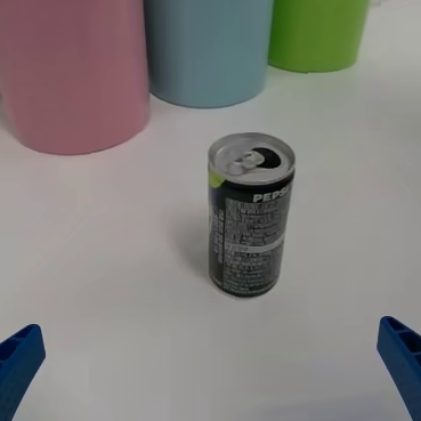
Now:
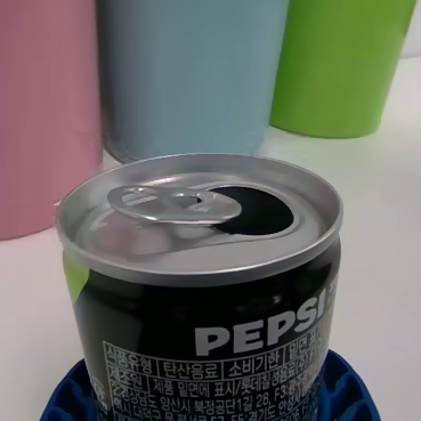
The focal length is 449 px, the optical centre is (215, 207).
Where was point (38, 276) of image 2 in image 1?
[121, 171]
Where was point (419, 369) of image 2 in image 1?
[354, 209]
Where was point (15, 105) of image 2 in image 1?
[102, 62]
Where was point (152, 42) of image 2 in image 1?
[181, 11]
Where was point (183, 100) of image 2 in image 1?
[204, 51]
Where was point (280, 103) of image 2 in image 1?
[276, 47]
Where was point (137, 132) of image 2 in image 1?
[172, 76]
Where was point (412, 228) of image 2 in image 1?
[366, 134]
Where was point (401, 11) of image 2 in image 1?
out of view
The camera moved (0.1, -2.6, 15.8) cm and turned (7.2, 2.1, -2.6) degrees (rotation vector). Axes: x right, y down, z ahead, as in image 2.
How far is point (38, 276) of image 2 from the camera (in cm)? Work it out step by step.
In image 1: (121, 171)
Lens distortion: small
Corrected for the turn = (121, 171) rotated by (-7.2, -2.1, 2.6) degrees = (104, 223)
Shift in x = 104 - 38 = 66 px
Pixels from centre = 104 - 215 = -111 px
Depth = (focal length × move right - pixels from centre × move ahead) / shift = (449 × 0.1 - (-111) × 15.8) / 66 = (44.9 - (-1753.8)) / 66 = 1798.7 / 66 = 27.3 cm
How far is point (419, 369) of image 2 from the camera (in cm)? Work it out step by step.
In image 1: (354, 209)
Lens distortion: small
Corrected for the turn = (354, 209) rotated by (-7.2, -2.1, 2.6) degrees = (336, 271)
Shift in y = 271 - 369 = -98 px
Pixels from centre = 271 - 207 = 64 px
Depth = (focal length × move down - pixels from centre × move ahead) / shift = (449 × (-2.6) - 64 × 15.8) / (-98) = (-1167.4 - 1011.2) / (-98) = -2178.6 / (-98) = 22.2 cm
